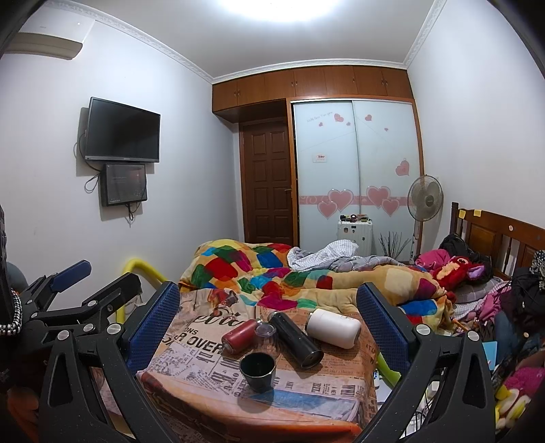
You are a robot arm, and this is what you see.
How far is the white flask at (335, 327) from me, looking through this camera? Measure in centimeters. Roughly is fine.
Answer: Looks like 46 cm.
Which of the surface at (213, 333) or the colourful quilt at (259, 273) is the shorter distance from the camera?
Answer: The surface at (213, 333) is the nearer one.
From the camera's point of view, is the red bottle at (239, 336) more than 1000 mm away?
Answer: no
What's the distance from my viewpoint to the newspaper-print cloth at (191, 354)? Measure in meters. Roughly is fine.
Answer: 0.48 m.
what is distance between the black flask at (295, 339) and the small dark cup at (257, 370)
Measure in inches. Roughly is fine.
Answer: Estimated: 5 in.
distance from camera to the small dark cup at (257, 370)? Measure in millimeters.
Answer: Roughly 376 mm from the viewpoint.
